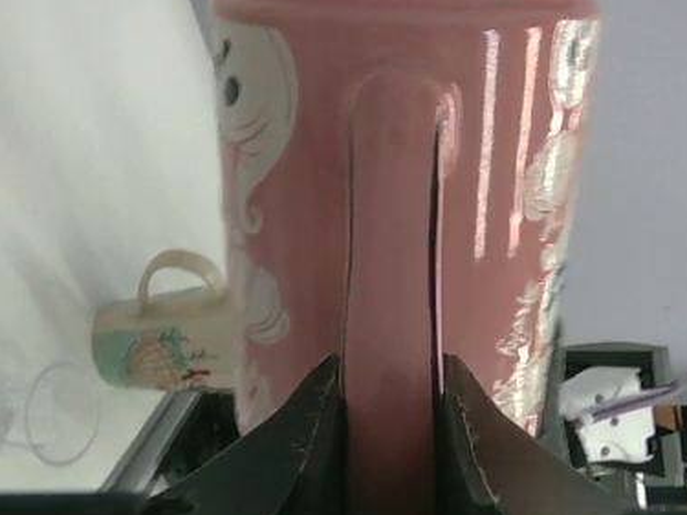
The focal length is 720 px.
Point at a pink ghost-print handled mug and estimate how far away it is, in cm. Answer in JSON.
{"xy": [403, 92], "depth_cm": 12.4}
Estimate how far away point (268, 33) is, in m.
0.130
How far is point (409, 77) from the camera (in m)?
0.125
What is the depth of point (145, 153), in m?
0.660
